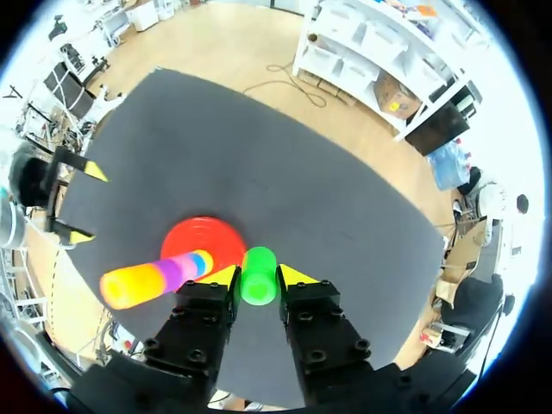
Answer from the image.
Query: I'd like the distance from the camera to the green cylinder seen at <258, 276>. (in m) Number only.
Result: 0.107
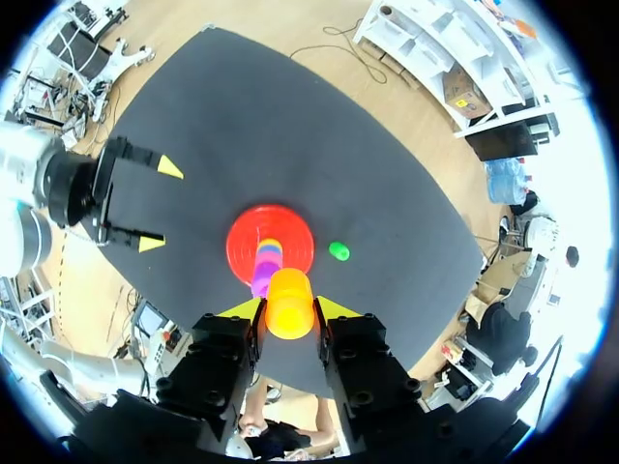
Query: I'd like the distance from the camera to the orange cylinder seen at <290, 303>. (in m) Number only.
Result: 0.110
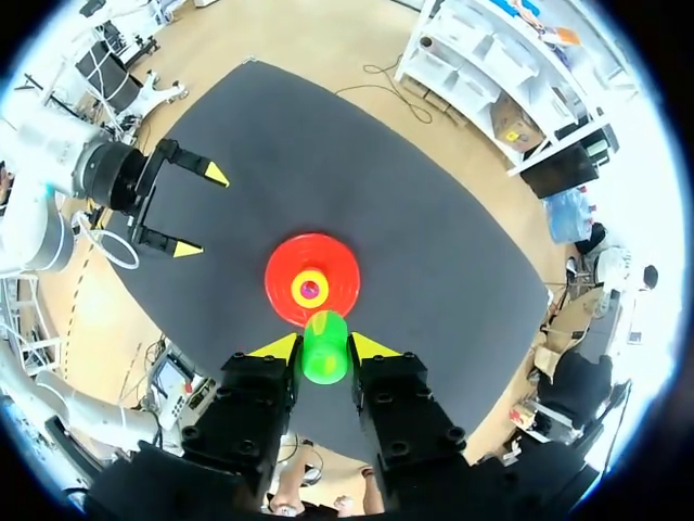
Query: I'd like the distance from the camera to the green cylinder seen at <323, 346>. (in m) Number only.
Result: 0.101
